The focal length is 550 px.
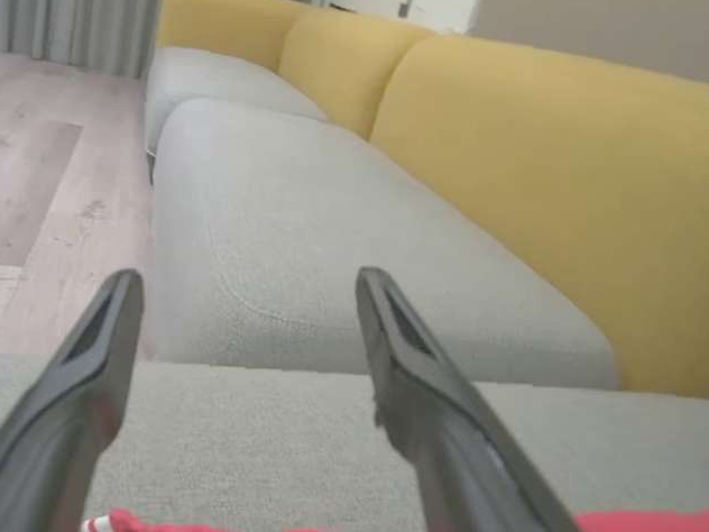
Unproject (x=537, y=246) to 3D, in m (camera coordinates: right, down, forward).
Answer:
(0.305, -0.035, 1.010)

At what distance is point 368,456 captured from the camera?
366 mm

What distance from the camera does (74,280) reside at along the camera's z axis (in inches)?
42.41

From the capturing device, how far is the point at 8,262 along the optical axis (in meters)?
1.052

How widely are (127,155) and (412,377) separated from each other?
2.037 metres

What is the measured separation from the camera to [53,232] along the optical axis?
122.8 cm

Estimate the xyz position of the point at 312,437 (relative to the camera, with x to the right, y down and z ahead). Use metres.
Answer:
(-0.029, 0.112, 0.366)

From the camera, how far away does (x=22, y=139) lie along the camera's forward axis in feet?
5.649

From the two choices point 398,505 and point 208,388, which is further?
point 208,388

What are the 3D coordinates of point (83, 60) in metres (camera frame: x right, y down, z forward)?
(-1.674, -1.291, 3.121)

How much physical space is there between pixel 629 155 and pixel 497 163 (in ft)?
0.970

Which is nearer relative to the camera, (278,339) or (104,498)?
(104,498)

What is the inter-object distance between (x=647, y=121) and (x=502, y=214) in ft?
0.968

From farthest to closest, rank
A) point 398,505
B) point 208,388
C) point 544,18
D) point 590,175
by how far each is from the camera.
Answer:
point 544,18, point 590,175, point 208,388, point 398,505

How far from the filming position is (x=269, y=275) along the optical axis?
0.621 metres

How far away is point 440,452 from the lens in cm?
7.6

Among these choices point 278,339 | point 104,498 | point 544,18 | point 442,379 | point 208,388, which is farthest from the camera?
point 544,18

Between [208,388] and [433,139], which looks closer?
[208,388]

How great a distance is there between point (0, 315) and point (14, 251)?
0.249m

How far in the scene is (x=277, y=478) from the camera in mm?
319

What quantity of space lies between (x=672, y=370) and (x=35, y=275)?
43.27 inches

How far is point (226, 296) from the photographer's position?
0.594m

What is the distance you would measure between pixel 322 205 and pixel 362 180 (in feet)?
0.727
